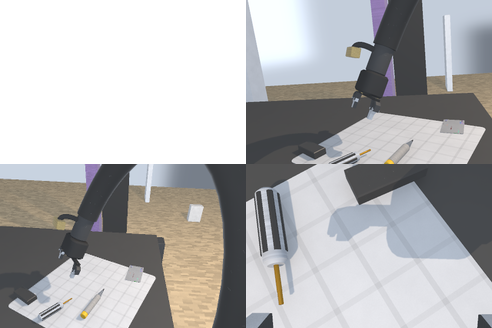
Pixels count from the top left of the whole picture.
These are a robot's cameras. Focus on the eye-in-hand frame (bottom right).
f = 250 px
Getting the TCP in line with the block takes 0.4 inches right and 3.1 inches up.
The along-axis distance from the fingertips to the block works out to 4.2 inches.
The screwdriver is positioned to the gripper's left.
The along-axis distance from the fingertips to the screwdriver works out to 3.1 inches.
